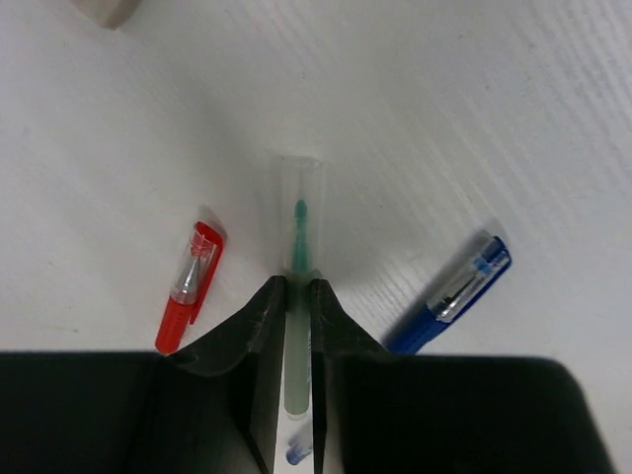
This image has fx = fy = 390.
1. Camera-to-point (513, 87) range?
About 11.2 centimeters
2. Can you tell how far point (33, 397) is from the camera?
About 3.2 centimeters
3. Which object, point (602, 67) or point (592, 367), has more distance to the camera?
Point (592, 367)
